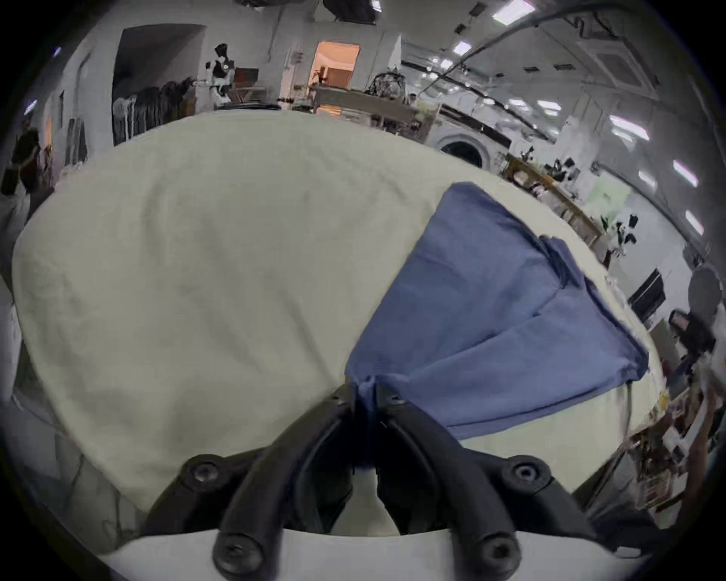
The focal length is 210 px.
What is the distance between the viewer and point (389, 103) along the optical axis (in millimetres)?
1087

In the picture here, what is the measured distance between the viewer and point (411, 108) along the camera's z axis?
110.2 cm

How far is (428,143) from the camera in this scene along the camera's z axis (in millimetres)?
1216

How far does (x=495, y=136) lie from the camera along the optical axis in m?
1.050

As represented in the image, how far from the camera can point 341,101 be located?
1138mm
